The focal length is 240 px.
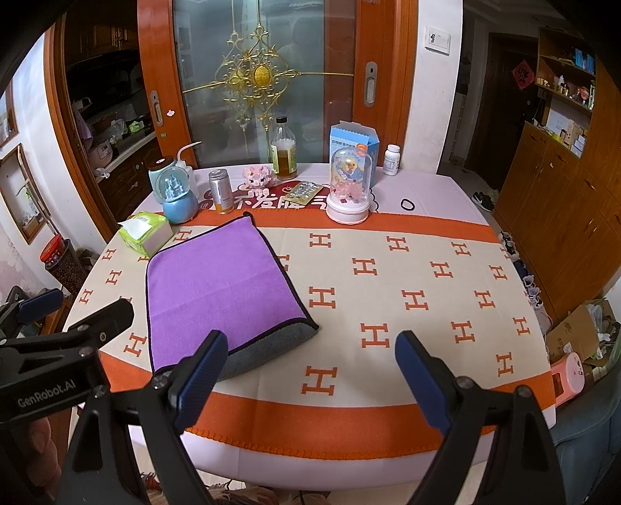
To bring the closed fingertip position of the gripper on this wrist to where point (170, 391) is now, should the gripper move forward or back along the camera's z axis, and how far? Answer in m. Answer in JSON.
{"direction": "back", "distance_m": 0.058}

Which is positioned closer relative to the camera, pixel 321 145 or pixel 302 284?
pixel 302 284

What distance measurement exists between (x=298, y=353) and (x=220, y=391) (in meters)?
0.137

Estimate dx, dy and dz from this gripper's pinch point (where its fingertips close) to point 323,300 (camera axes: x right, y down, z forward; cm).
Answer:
(1.9, 2.2, 28.8)

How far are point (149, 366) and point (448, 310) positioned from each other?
21.88 inches

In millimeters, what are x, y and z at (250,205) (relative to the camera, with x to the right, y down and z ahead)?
(-165, -167, 614)

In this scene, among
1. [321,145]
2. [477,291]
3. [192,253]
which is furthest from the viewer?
[321,145]

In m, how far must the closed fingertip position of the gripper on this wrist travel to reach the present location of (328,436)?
0.239

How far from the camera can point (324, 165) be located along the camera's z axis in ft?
2.550

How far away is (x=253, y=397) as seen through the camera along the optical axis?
30.2cm

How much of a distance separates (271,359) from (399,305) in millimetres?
241

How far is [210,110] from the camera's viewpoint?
67.4cm

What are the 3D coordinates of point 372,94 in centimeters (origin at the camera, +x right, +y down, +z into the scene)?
(19.7, -56.3, 60.7)

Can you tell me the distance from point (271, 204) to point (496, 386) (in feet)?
2.169

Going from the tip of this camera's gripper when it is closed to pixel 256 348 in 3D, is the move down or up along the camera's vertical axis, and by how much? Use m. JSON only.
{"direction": "down", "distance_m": 0.086}

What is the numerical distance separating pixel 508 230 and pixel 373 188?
189.3 cm

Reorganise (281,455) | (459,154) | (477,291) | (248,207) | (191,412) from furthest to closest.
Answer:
(459,154), (248,207), (477,291), (281,455), (191,412)

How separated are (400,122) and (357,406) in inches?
31.92

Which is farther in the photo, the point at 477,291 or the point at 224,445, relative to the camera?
the point at 477,291

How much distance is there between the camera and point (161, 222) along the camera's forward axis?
1.608 ft

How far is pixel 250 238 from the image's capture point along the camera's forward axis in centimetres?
51.4

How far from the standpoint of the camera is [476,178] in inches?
94.25

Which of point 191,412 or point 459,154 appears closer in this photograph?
point 191,412

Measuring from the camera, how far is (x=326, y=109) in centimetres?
69.0

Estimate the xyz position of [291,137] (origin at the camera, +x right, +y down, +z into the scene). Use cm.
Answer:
(-5.9, -38.0, 62.2)

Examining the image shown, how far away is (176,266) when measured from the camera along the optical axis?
46.2 centimetres

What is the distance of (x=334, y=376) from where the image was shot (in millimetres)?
326
